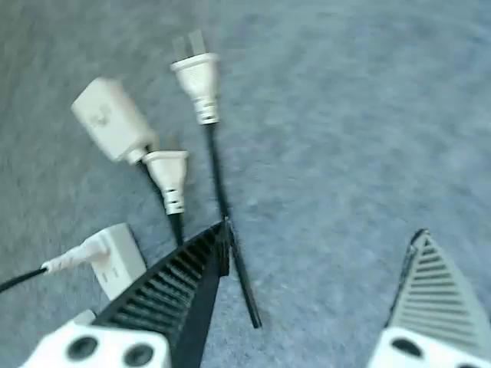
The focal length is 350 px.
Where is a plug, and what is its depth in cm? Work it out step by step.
Pixel: (118, 128)
Edge pixels: (87, 86), (140, 159)
Apparent size = sqrt((140 - 87)^2 + (159 - 86)^2) = 90 px
True size ≈ 5.7 cm
Depth = focal length * true size / apparent size = 350 * 5.7 / 90 = 22.2 cm
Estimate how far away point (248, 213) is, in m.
0.21
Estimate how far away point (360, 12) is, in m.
0.17
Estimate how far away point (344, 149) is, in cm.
18.0
